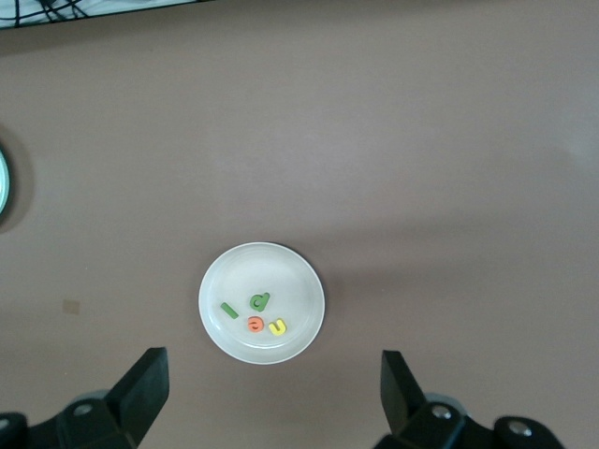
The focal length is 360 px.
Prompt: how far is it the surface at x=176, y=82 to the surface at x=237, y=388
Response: 511 mm

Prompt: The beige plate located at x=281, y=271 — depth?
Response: 582 mm

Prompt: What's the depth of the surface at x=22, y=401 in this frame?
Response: 642 mm

